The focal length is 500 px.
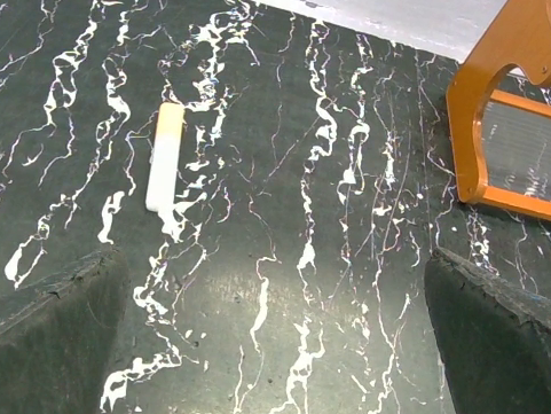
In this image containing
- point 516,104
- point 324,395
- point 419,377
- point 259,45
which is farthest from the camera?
point 516,104

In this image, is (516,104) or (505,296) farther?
(516,104)

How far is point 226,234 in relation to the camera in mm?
444

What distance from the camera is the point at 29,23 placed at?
522 mm

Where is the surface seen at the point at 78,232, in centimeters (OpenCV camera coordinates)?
(-16.3, 2.1, 41.2)

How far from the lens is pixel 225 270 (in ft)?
1.393

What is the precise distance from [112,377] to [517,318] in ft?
1.081

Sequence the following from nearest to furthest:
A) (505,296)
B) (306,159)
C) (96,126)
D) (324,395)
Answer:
1. (505,296)
2. (324,395)
3. (96,126)
4. (306,159)

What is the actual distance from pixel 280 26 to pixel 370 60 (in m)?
0.123

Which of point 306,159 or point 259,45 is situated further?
point 259,45

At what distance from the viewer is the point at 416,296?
45.5 centimetres

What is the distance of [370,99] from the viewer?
0.588 m

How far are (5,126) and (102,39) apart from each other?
0.491 feet

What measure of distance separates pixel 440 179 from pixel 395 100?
118 mm

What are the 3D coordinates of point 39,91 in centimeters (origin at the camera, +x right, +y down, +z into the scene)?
(-22.8, -11.2, 47.9)

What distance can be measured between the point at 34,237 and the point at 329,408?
270 mm

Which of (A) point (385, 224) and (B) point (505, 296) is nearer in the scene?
(B) point (505, 296)

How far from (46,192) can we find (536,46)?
0.462m

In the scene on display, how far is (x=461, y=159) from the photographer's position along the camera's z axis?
0.548 m

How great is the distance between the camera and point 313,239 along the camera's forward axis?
0.463 metres

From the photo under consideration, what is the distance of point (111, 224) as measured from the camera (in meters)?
0.423

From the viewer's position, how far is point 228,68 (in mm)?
558

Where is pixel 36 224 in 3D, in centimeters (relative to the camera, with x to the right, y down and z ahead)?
(-19.6, 1.4, 40.7)
